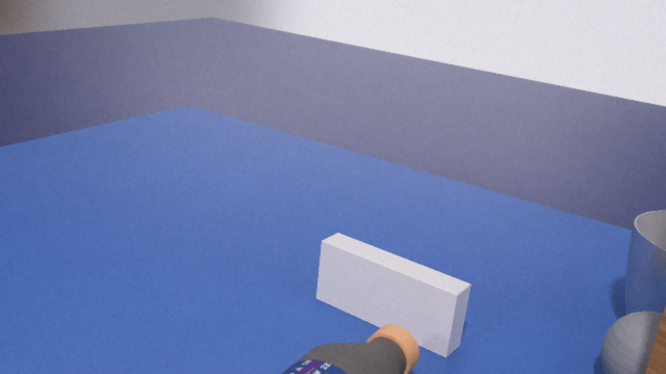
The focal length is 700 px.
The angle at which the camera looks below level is 21°.
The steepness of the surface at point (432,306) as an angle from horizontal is 90°.
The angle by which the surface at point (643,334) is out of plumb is 53°.
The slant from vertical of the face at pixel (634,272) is 7°.
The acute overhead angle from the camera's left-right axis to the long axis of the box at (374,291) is 36°.
